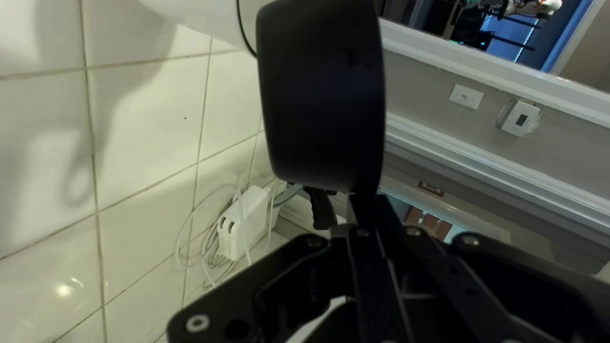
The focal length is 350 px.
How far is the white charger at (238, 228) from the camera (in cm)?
49.3
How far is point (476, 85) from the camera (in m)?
1.343
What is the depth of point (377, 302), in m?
0.085
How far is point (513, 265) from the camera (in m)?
0.106
